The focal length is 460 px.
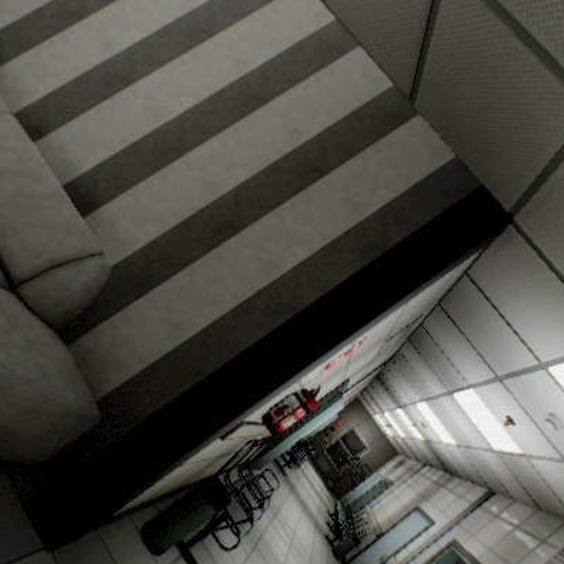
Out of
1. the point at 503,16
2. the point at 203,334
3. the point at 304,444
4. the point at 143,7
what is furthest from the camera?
the point at 304,444

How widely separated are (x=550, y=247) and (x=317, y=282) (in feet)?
4.60

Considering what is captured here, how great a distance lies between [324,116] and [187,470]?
2792 mm

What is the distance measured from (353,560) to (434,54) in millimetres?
10051

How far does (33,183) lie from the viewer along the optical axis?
3.08 meters

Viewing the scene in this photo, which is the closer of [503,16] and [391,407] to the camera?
[503,16]

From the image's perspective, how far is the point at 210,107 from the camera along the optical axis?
3.28m

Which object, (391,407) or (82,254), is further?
(391,407)

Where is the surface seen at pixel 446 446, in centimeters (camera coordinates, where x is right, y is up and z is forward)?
(338, -338, 878)

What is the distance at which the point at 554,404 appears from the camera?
3.62 m

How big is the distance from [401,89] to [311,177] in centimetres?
86

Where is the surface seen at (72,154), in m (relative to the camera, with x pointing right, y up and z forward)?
(-1.36, 0.81, 3.27)

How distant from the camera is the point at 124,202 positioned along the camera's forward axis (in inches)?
123

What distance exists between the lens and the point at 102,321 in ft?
9.47

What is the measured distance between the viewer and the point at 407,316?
4.03 metres

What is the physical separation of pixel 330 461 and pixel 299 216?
18.1 meters

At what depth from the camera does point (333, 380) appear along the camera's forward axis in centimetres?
486

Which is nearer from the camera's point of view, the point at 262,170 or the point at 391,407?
the point at 262,170

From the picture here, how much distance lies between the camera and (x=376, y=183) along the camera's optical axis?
2.98 metres

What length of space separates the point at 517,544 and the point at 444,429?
274 cm

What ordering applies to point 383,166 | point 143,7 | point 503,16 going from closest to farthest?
point 503,16 → point 383,166 → point 143,7

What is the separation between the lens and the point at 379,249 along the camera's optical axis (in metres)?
2.84

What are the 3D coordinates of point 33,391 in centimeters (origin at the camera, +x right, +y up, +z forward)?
(-119, -55, 231)
